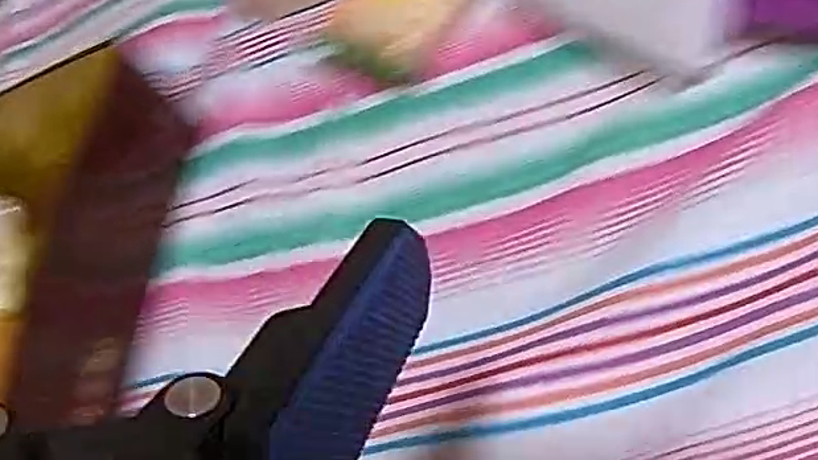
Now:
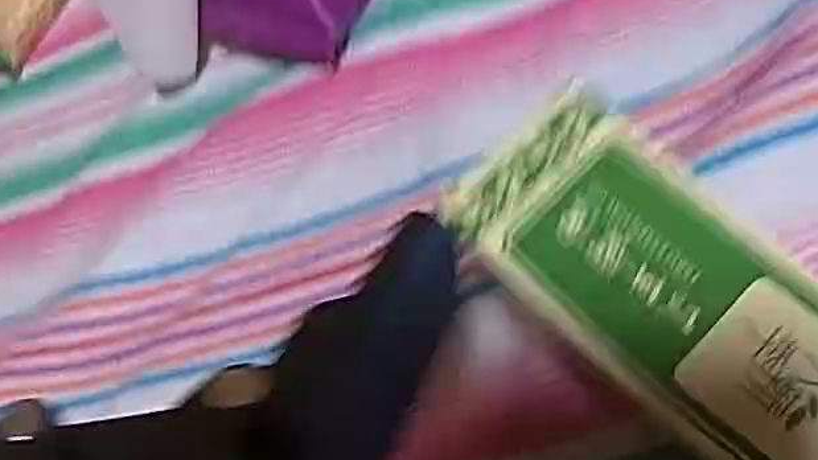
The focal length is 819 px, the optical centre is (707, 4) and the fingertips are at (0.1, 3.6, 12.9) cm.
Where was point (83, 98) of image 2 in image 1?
[548, 99]
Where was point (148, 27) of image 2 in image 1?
[681, 16]
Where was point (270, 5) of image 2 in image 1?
out of view
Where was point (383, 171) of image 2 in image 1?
out of view
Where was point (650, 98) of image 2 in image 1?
out of view
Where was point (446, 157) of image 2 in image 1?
out of view
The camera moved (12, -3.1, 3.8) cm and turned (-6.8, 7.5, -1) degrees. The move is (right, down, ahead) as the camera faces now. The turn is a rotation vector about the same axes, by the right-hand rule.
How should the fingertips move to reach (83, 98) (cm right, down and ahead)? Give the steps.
Match in image 1: (548, 99)
Lens distortion: too large to triangulate
Depth by eye ≈ 21.0 cm
Right of the camera ≈ -20.5 cm
Down from the camera ≈ 3.1 cm
Offset = (right, down, depth) - fingertips = (-20.5, 3.1, 21.0) - (0.1, 3.6, 12.9) = (-20.6, -0.5, 8.1) cm
If I closed now, would that point be between the fingertips? no
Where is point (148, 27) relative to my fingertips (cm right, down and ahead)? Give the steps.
Match in image 1: (681, 16)
Lens distortion: too large to triangulate
Depth by eye ≈ 19.6 cm
Right of the camera ≈ -16.1 cm
Down from the camera ≈ 0.7 cm
Offset = (right, down, depth) - fingertips = (-16.1, 0.7, 19.6) - (0.1, 3.6, 12.9) = (-16.2, -2.9, 6.7) cm
If I closed now, would that point be between the fingertips? no
